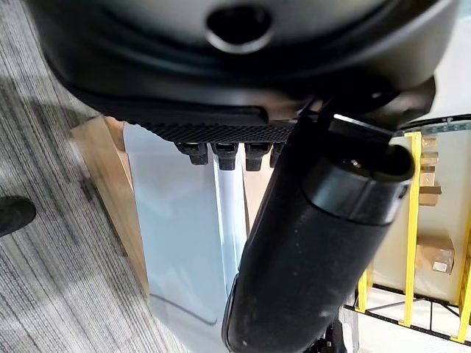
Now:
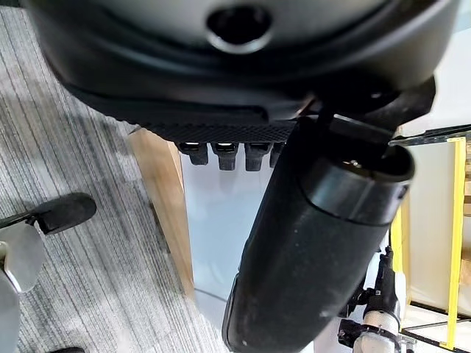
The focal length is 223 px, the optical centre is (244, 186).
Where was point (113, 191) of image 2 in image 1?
[56, 192]
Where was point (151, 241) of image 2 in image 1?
[105, 244]
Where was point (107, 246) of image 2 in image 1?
[51, 253]
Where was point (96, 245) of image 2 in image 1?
[39, 252]
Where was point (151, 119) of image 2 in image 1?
on the gripper
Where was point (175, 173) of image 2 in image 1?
[127, 172]
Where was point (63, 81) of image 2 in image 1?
on the gripper
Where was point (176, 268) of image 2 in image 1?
[135, 271]
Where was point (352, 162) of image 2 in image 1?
on the gripper
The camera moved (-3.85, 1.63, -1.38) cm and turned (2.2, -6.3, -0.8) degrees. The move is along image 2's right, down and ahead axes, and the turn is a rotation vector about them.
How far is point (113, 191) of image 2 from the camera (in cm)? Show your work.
Same point in image 1: (56, 192)
Lens distortion: small
With the camera's turn undone = (56, 192) rotated by (-2.2, 6.3, 0.8) degrees = (94, 198)
Parallax in x = 94 - 113 = -19 px
Pixels from centre = 94 - 244 = -150 px
Depth = (focal length * move right - pixels from centre * move ahead) / parallax = (223 * (-3.85) - (-150) * (-1.38)) / (-19) = (-858.55 - 207) / (-19) = -1065.55 / (-19) = 56.1 cm
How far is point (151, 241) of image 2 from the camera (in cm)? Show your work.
Same point in image 1: (105, 244)
Lens distortion: small
With the camera's turn undone = (105, 244) rotated by (-2.2, 6.3, 0.8) degrees = (135, 248)
Parallax in x = 135 - 151 = -16 px
Pixels from centre = 135 - 244 = -109 px
Depth = (focal length * move right - pixels from centre * move ahead) / parallax = (223 * (-3.85) - (-109) * (-1.38)) / (-16) = (-858.55 - 150.42) / (-16) = -1008.97 / (-16) = 63.1 cm
